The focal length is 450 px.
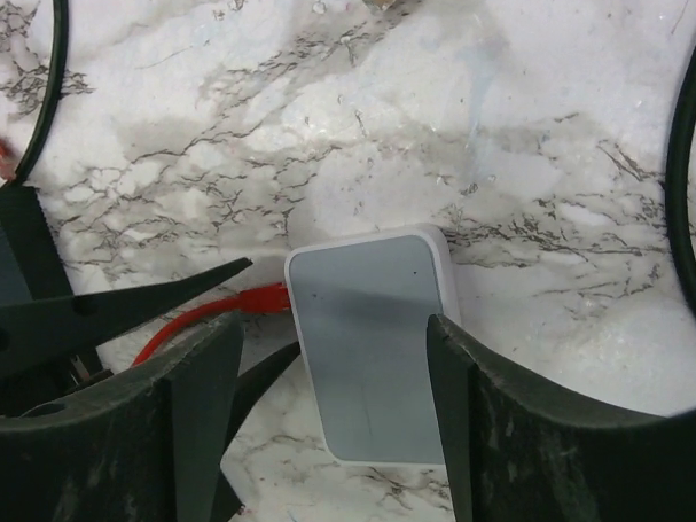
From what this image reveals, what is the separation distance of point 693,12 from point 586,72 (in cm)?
3.5

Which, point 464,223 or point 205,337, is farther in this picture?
point 464,223

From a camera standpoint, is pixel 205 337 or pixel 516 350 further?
pixel 516 350

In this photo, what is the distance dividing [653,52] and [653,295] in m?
0.088

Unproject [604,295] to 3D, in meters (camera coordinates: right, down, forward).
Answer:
(0.101, 0.014, 0.176)

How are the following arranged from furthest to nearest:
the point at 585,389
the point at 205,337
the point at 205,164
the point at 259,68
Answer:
the point at 205,164 > the point at 259,68 > the point at 585,389 > the point at 205,337

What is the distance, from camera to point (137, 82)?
0.237m

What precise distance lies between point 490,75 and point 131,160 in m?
0.191

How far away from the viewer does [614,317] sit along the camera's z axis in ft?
0.576

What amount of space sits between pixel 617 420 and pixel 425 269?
11.6cm

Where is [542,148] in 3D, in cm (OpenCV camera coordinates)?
(7.6, -4.4, 17.4)

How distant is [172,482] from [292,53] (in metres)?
0.179

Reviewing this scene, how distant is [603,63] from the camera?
0.531 feet

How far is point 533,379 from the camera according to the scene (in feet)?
0.292

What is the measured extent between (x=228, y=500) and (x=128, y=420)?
220mm

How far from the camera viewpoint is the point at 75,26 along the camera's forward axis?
9.65 inches

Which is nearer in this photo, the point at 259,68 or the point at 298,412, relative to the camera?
the point at 259,68

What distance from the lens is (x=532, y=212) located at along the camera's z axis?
18.0 cm

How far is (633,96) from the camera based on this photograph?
6.31 inches

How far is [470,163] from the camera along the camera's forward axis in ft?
0.606

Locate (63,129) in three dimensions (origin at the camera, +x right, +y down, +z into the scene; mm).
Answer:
(-167, -77, 262)

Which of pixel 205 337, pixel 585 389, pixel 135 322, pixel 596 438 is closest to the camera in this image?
pixel 596 438

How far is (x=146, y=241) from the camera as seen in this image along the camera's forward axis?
255 millimetres
